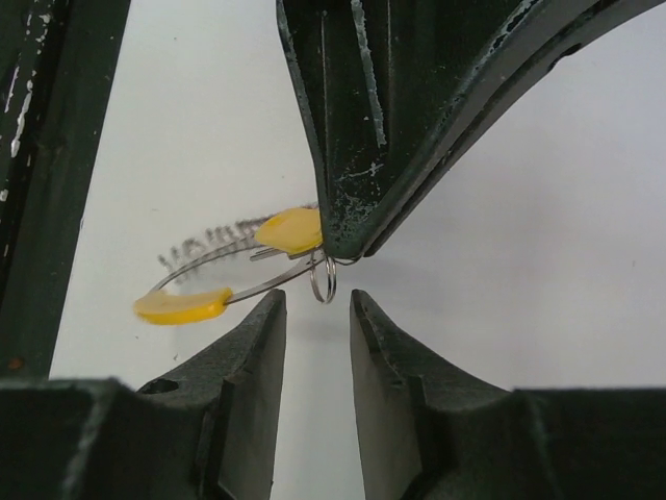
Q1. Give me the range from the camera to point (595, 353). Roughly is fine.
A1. About 447 millimeters

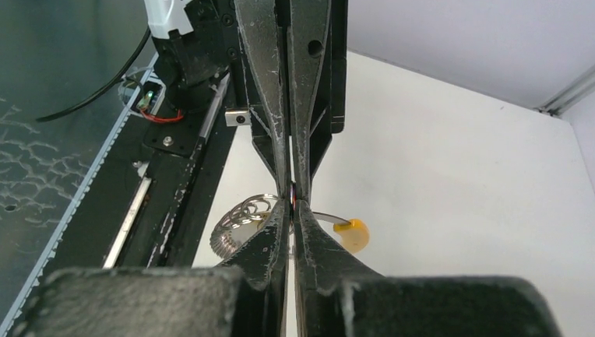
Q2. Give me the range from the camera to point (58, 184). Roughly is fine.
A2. About 424 millimeters

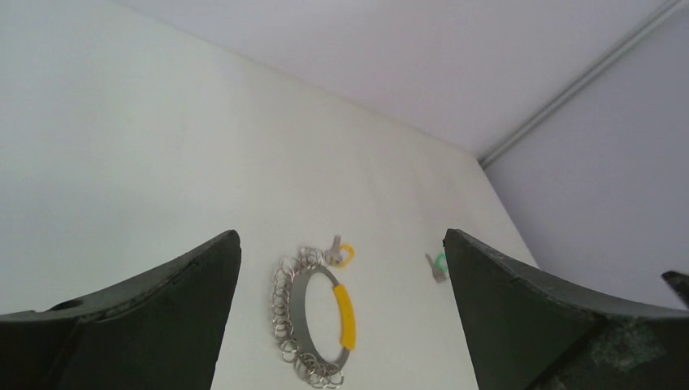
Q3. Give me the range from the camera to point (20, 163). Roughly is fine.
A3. About 322 millimeters

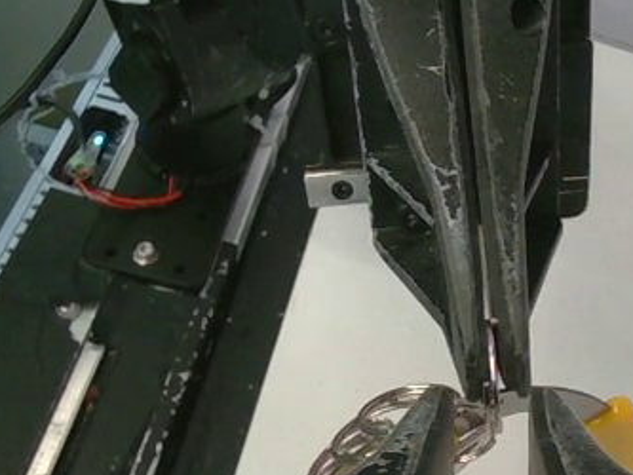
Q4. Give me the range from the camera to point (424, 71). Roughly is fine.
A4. About 177 millimeters

